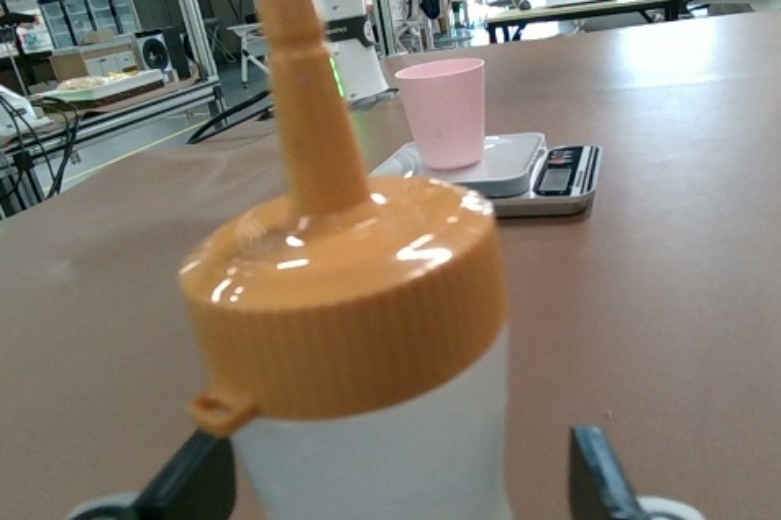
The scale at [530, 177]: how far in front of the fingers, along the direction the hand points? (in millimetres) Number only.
374
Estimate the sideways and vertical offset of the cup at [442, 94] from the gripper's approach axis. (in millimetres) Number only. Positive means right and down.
(+9, -114)
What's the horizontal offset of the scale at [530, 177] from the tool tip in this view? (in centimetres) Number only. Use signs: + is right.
+8.2
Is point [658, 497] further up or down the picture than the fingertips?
down
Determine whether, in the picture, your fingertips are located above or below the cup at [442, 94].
below
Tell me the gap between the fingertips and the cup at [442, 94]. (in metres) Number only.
0.384
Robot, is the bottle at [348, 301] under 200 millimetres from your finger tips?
yes
